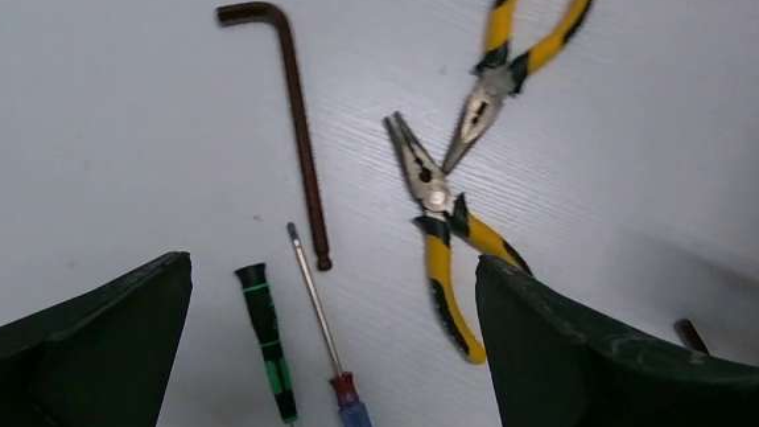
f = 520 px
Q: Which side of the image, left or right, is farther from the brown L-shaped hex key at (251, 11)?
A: Right
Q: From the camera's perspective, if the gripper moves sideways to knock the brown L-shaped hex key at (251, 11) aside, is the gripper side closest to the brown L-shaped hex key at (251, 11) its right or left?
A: Left
